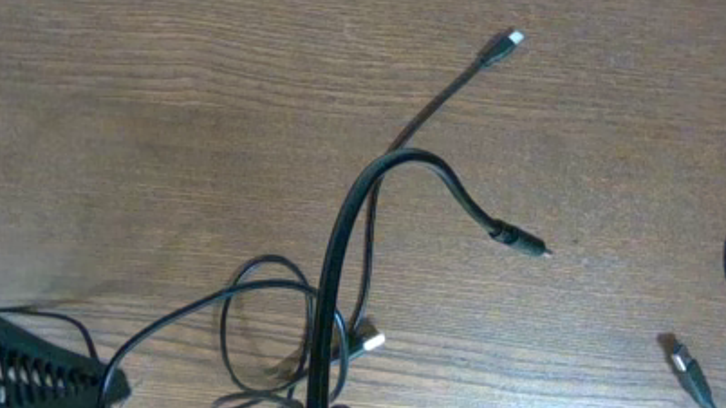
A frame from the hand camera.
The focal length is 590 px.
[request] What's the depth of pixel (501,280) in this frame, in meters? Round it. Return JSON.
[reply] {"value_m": 0.38}
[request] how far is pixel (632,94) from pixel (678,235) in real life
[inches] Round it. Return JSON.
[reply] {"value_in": 4}
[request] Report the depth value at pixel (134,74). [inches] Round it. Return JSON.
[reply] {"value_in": 15}
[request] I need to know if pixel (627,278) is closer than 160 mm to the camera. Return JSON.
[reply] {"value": false}
